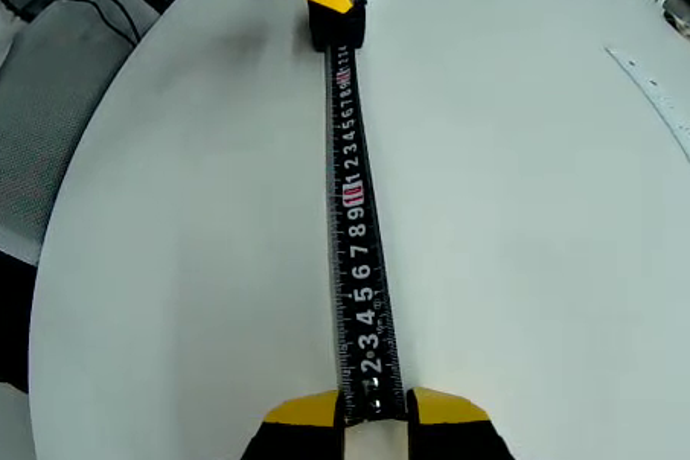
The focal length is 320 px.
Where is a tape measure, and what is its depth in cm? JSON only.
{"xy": [370, 387], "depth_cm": 11.1}
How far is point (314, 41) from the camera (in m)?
0.219
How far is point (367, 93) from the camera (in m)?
0.200
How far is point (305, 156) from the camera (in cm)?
17.8
